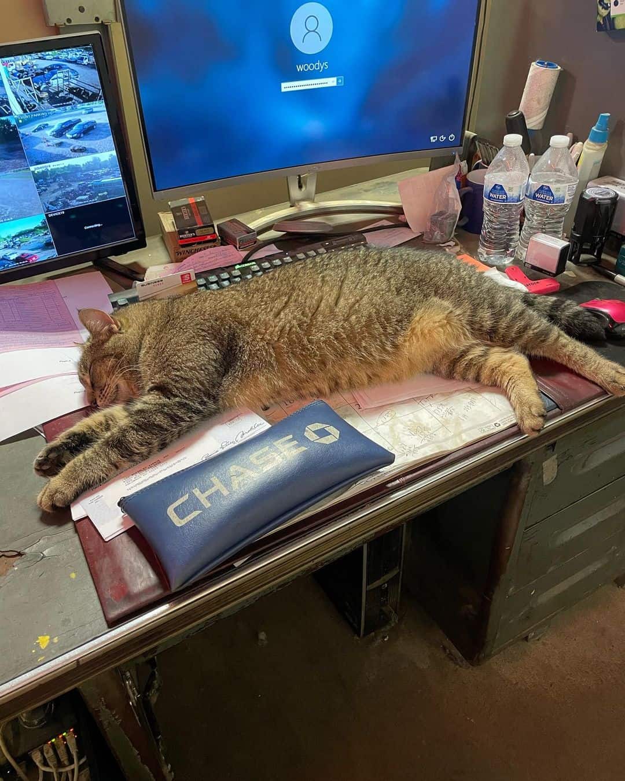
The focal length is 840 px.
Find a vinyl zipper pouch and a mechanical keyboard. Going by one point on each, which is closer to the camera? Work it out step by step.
Vinyl zipper pouch: pixel (250, 490), depth: about 82.9 cm
Mechanical keyboard: pixel (254, 268), depth: about 119.7 cm
Comparison: 82.9 < 119.7
Closer: vinyl zipper pouch
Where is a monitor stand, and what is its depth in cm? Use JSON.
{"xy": [317, 207], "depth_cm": 135.8}
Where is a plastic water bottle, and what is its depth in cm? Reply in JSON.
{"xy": [504, 203], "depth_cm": 119.9}
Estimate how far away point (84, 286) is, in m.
1.209
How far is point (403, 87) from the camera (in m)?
1.249
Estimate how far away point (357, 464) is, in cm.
86.1
